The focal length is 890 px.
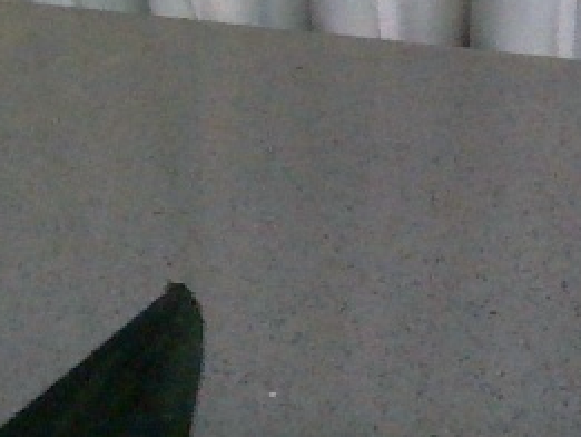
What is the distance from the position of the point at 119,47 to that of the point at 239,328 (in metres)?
0.356

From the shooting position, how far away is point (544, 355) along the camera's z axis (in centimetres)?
41.5

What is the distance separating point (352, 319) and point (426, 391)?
5.8cm

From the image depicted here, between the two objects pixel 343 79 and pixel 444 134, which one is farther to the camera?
pixel 343 79

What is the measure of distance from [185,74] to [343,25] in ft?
0.437

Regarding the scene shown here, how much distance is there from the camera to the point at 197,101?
644 millimetres

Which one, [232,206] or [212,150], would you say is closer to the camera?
[232,206]

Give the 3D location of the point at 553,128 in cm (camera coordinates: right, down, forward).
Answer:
(17.9, -6.1, 58.9)

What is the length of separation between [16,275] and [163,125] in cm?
16.4

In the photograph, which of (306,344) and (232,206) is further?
(232,206)

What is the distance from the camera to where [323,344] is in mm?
434

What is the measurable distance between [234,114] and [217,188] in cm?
9.4

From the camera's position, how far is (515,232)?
1.622 ft

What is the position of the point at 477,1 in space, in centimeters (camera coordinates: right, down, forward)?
(14.6, -17.0, 67.6)

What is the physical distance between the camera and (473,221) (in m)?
0.507

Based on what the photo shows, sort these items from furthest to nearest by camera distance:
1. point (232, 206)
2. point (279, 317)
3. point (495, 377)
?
point (232, 206) → point (279, 317) → point (495, 377)

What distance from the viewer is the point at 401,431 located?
0.387 meters

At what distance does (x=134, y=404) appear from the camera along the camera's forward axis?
8.6 centimetres

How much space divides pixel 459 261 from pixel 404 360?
0.261ft

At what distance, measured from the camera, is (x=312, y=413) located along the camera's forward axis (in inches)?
15.75

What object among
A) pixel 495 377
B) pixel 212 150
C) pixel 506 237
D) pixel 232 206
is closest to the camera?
pixel 495 377

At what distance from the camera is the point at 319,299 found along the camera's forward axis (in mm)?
460

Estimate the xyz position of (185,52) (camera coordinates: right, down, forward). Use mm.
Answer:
(-82, -132, 715)
